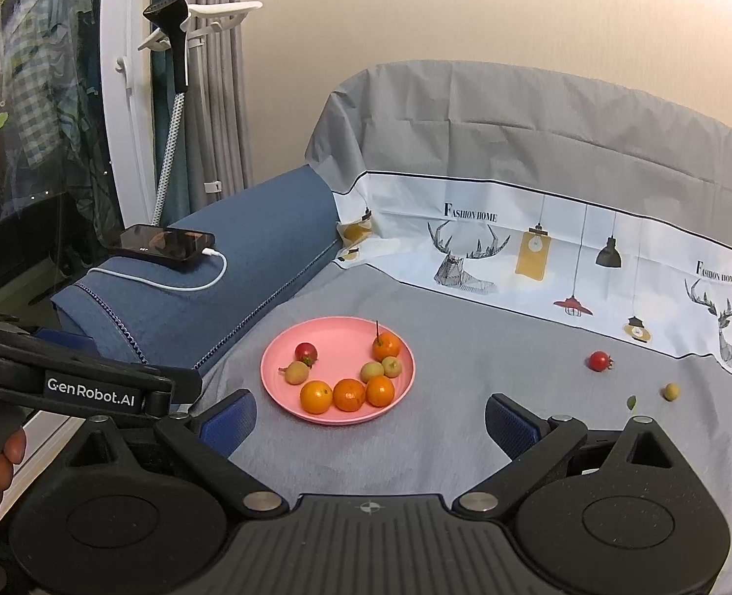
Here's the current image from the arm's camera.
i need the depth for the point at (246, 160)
roughly 1.135 m
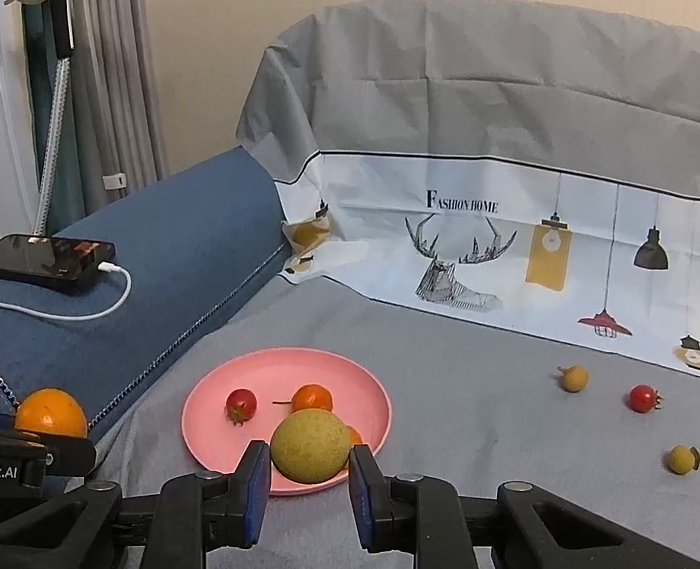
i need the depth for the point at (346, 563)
roughly 0.332 m
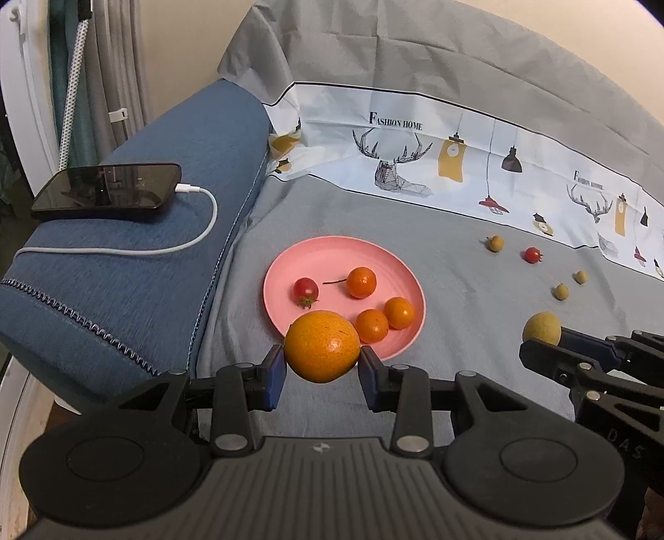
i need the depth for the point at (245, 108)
roughly 0.486 m
